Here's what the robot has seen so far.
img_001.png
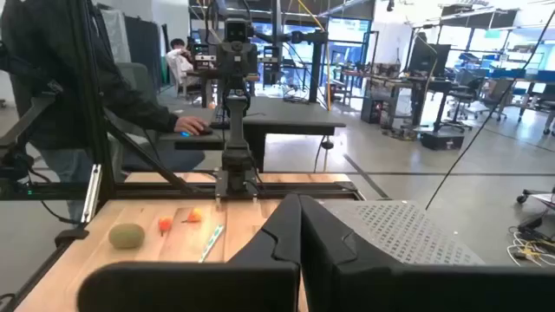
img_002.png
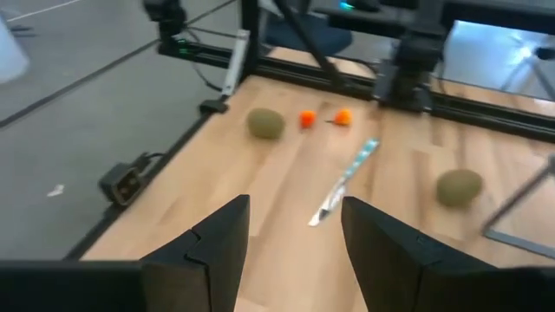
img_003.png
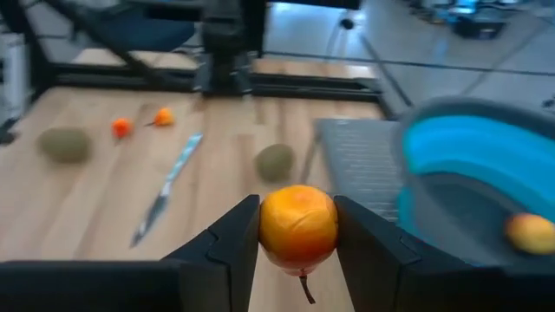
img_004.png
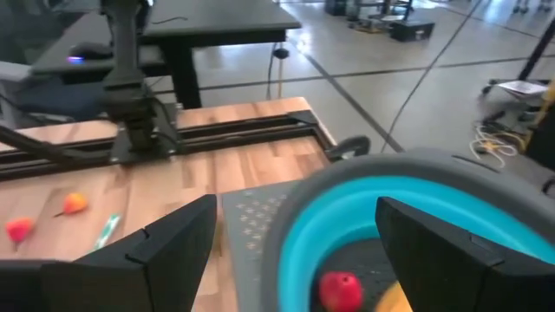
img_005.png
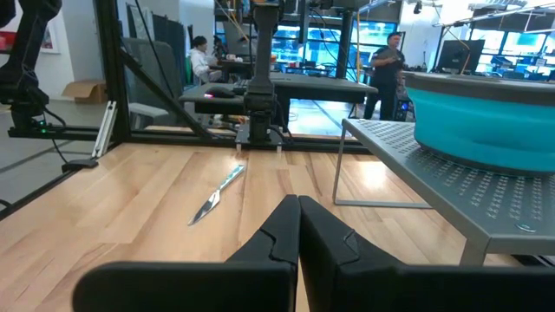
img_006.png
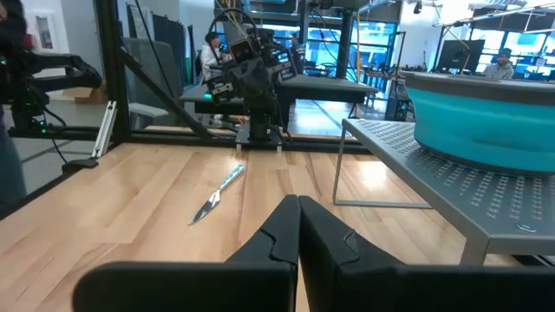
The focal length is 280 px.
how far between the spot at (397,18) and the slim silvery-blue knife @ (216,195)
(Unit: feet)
Estimated: 15.4 ft.
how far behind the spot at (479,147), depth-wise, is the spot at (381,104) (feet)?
Around 16.1 ft, I think.
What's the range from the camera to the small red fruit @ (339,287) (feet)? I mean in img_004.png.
It's 0.6 ft away.
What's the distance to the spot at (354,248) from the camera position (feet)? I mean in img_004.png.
Close to 0.8 ft.
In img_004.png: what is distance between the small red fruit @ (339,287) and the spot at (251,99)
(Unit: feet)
~7.9 ft
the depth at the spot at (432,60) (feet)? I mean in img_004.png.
Around 11.0 ft.
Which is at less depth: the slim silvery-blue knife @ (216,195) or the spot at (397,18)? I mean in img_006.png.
I'd say the slim silvery-blue knife @ (216,195).
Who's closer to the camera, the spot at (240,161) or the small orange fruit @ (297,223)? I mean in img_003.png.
It looks like the small orange fruit @ (297,223) is nearer.
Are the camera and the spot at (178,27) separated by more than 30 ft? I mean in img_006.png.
no
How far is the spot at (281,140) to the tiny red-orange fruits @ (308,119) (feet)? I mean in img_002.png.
Just about 0.2 ft.
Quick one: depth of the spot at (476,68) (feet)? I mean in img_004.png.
It's roughly 10.4 ft from the lens.
